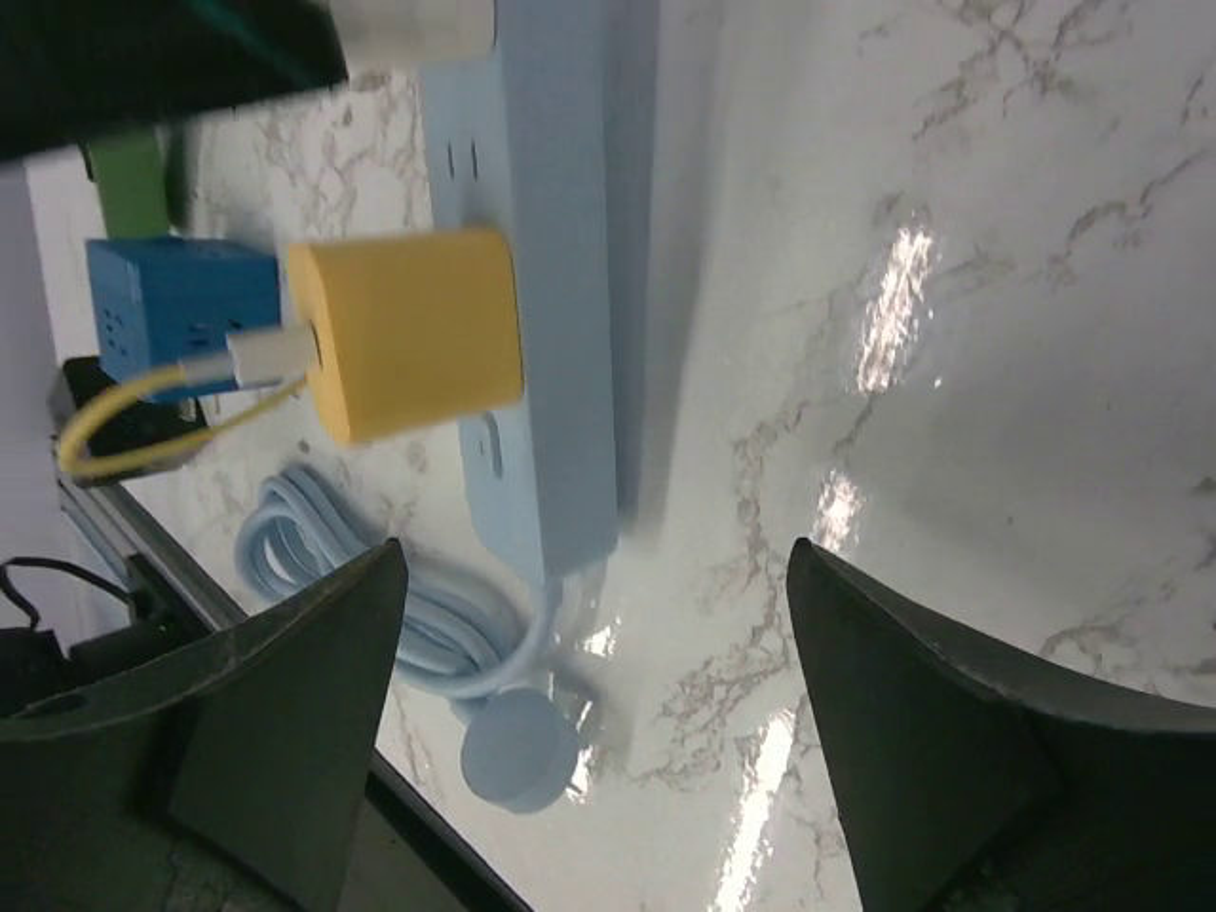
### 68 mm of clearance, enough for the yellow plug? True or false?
True.

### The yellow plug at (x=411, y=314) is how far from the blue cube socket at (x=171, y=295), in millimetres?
The yellow plug at (x=411, y=314) lies at a distance from the blue cube socket at (x=171, y=295) of about 204 mm.

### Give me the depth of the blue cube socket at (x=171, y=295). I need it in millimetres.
From the look of it, the blue cube socket at (x=171, y=295) is 298 mm from the camera.

